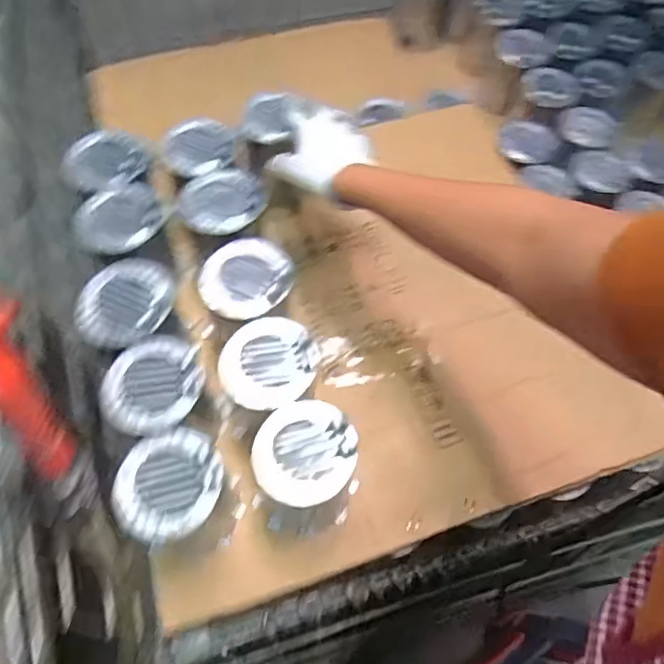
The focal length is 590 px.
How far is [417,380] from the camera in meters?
0.662

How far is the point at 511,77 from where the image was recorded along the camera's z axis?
1.089 metres

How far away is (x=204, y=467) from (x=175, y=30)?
1140 mm

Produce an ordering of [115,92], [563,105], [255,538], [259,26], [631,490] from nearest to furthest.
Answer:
[255,538], [631,490], [563,105], [115,92], [259,26]

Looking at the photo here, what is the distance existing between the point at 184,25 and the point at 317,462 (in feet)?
3.727

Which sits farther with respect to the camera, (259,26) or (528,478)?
(259,26)

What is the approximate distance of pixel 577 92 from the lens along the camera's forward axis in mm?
934

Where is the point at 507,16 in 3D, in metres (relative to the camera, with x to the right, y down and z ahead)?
(0.302, -0.541, 1.011)

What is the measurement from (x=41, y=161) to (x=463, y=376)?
0.511 metres

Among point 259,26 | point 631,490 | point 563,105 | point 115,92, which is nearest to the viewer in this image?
point 631,490

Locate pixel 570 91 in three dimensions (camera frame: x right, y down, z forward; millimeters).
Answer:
(379, -382, 936)

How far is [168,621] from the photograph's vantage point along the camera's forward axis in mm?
536

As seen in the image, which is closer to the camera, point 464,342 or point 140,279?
point 140,279

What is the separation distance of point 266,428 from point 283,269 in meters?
0.168

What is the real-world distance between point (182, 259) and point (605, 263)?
0.532 m

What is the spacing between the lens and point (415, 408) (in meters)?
0.648

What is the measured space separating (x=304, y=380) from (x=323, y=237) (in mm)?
261

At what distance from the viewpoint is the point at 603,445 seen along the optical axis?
0.619 meters

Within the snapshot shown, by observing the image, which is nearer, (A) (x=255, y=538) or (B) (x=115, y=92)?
(A) (x=255, y=538)

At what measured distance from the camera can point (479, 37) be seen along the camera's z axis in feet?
3.465

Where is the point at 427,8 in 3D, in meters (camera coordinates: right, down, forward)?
(0.173, -0.586, 1.065)

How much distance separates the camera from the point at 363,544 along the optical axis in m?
0.578

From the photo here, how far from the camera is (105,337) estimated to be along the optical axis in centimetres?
55.9
